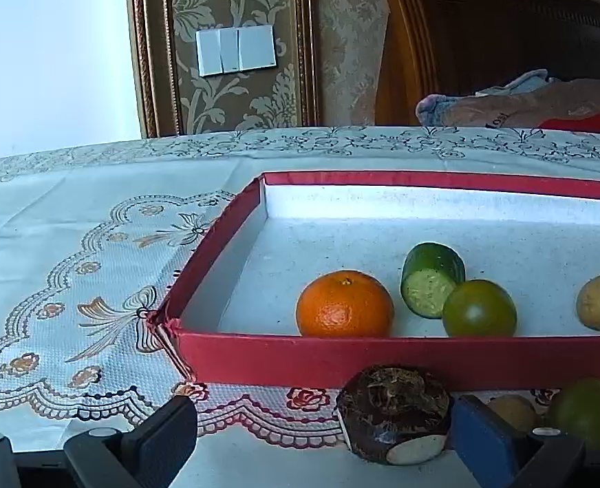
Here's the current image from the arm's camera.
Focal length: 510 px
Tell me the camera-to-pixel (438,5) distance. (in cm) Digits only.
122.6
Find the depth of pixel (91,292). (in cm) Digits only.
30.2
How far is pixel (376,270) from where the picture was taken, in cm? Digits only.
30.3
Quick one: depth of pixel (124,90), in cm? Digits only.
86.9
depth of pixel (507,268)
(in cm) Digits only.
29.4
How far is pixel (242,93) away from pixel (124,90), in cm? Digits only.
24.6
